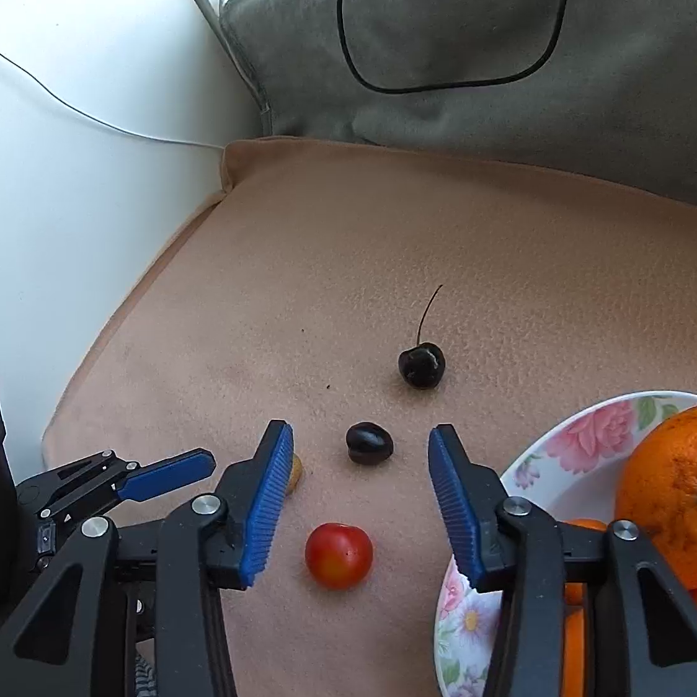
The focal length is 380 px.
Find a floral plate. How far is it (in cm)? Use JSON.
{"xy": [568, 471], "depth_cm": 13.9}
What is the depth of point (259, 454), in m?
0.100
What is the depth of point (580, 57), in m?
0.148
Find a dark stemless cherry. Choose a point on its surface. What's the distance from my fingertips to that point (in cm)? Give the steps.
Where the fingertips would meet: pixel (360, 442), depth ~ 12.9 cm
Dark stemless cherry: pixel (369, 443), depth ~ 18.3 cm
Ahead = object depth - fingertip depth = 18.3 - 12.9 = 5.4 cm
Right of the fingertips ~ 0.5 cm
Down from the fingertips ~ 1.6 cm
Total distance = sqrt(ahead**2 + right**2 + down**2) = sqrt(5.4**2 + 0.5**2 + 1.6**2) = 5.7 cm
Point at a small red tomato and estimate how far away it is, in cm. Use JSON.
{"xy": [338, 550], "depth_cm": 15.0}
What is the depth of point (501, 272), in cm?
22.7
